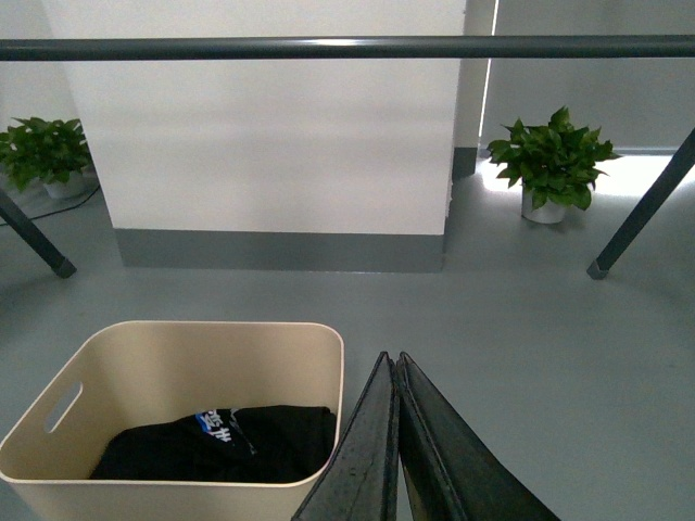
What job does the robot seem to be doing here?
Possibly handling laundry with a bin
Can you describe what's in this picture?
A robot gripper points toward a grey floor beside a beige bin holding black fabric, with two potted green plants and a white wall in the background.
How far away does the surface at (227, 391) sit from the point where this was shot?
roughly 68.6 cm
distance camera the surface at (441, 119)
roughly 96.5 cm
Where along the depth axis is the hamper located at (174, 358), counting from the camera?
roughly 65.4 cm
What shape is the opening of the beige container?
Rectangular with rounded corners
